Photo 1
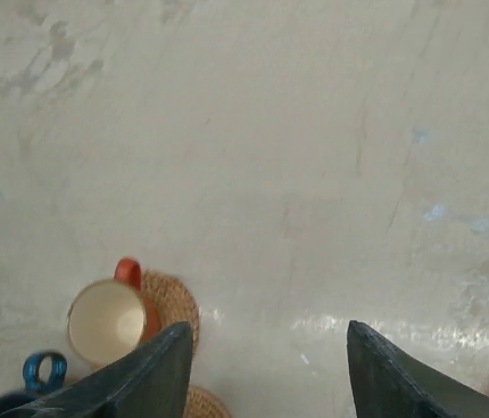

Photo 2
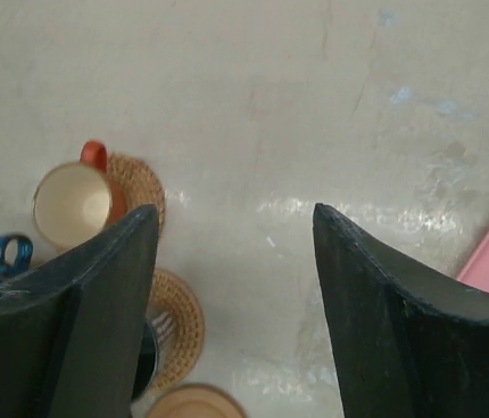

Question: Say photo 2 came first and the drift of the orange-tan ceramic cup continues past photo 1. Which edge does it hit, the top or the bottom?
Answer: the bottom

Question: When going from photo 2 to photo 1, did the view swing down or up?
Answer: up

